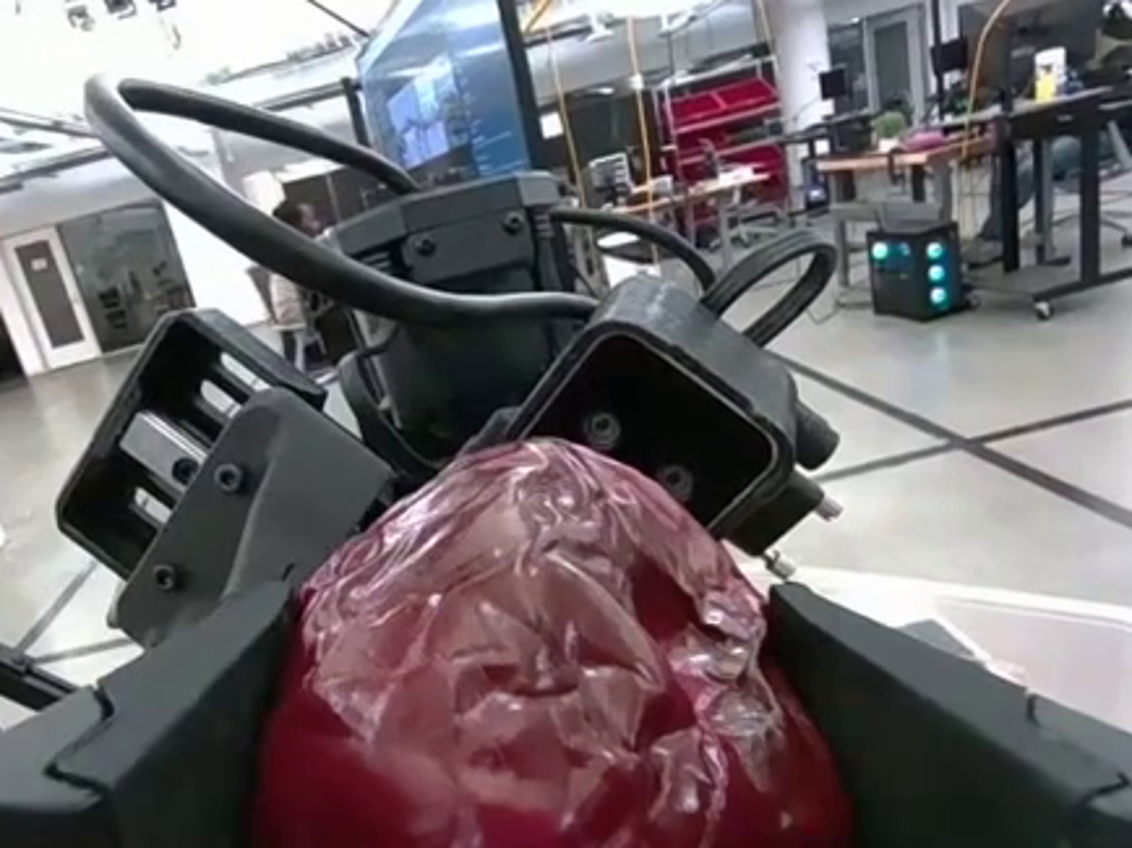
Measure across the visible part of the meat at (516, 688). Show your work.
Physical size ≈ 5.4 cm
Edge pixels: (283, 688), (786, 688)
Apparent size = 786 - 283 = 503 px
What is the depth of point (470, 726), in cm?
7.8
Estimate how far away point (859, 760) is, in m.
0.083
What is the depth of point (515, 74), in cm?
79.1
